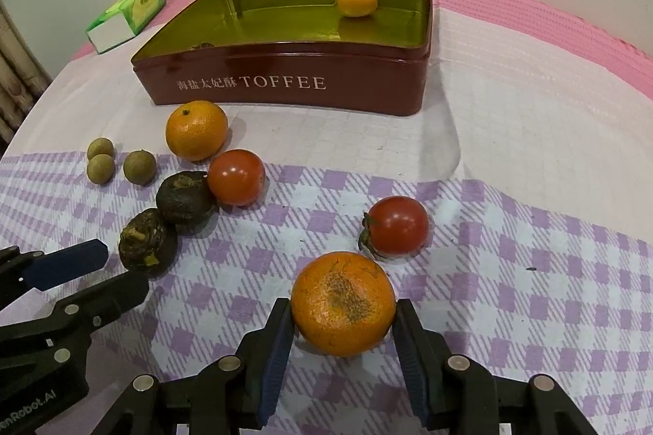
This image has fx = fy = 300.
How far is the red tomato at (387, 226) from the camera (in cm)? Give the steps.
Physical size ~ 3.0 cm
Opposite edges: (362, 226), (429, 228)
Size in pixels = sqrt((429 - 362)**2 + (228 - 226)**2) = 67 px
Distance from the camera = focal length * physical size / size in pixels = 300 * 3.0 / 67 = 13.4 cm
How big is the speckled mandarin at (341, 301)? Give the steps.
Physical size ~ 4.0 cm
Opposite edges: (314, 260), (372, 347)
Size in pixels = sqrt((372 - 314)**2 + (347 - 260)**2) = 105 px
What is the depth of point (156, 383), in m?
0.06
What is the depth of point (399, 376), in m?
0.12
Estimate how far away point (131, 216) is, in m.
0.16
